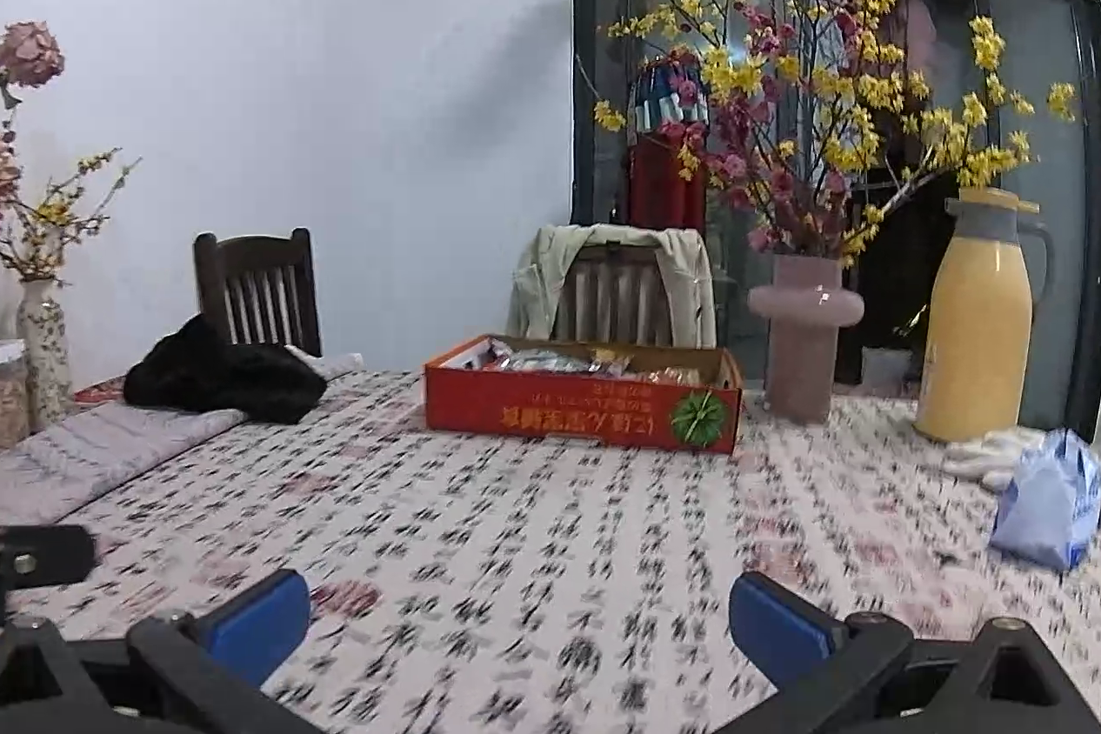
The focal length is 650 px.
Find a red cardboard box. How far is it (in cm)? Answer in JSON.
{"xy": [468, 398], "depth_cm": 65.9}
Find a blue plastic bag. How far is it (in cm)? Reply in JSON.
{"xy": [1048, 509], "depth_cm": 35.9}
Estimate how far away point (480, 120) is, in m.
2.006
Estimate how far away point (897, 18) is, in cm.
207.3
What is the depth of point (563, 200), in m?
2.089
